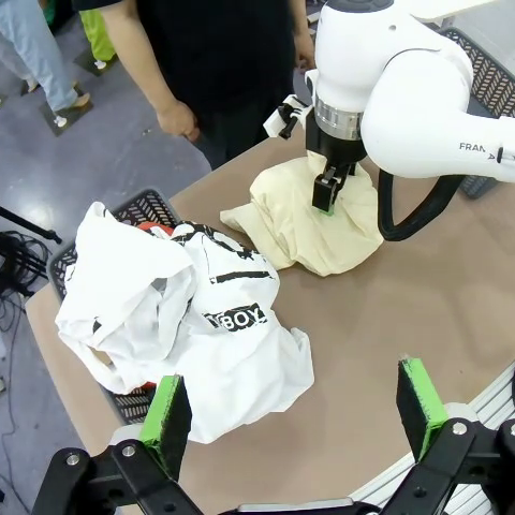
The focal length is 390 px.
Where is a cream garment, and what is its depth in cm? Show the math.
Position in the image: (309, 220)
Edges: (266, 169), (360, 263)
Size in the image = sqrt((360 - 266)**2 + (263 - 169)**2) = 133 px
Actual size ~ 21.5 cm
Distance from the camera = focal length * actual size / size in the image = 390 * 21.5 / 133 = 63.0 cm
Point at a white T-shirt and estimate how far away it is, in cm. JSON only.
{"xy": [186, 321], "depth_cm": 46.5}
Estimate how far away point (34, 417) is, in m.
1.412
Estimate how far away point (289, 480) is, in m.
0.528
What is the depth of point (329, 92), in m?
0.406
